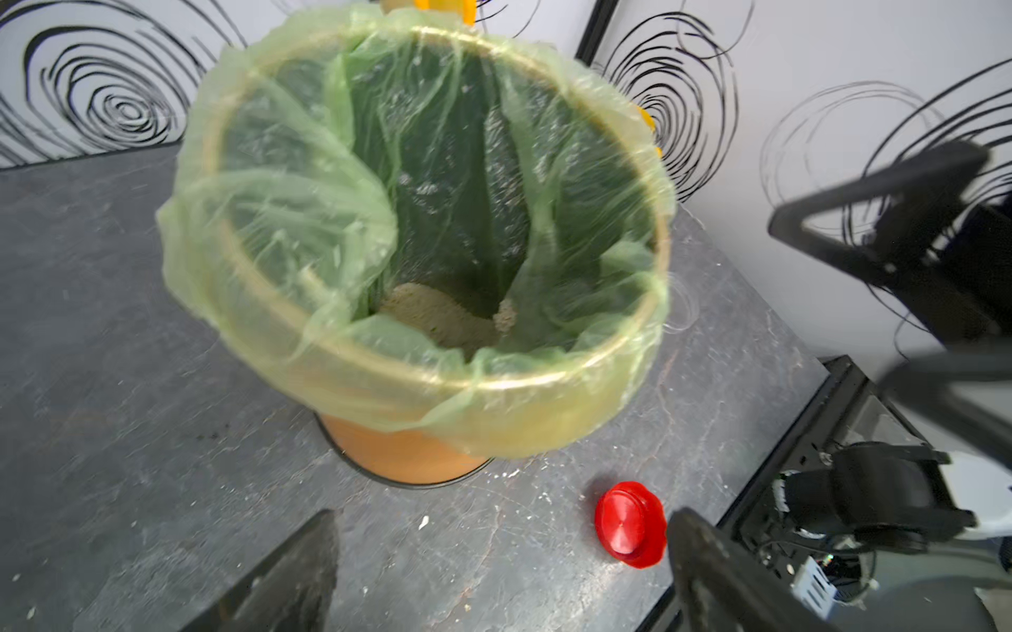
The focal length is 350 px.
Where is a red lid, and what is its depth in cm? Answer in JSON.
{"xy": [630, 523], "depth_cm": 37.6}
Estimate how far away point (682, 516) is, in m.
0.087
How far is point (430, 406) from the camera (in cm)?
11.6
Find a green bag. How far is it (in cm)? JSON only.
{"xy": [412, 220], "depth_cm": 32.0}
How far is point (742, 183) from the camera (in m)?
0.628
